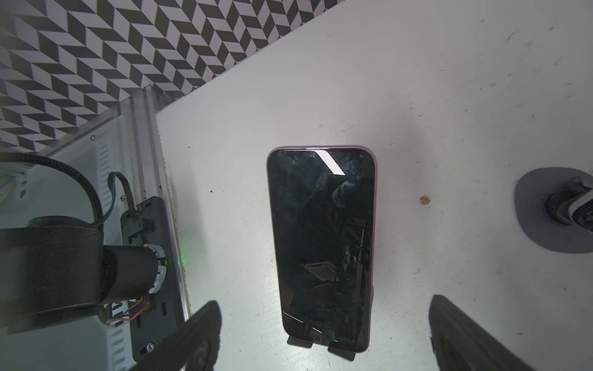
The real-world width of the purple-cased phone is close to 2.8 inches.
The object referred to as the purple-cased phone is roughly 5.7 inches long.
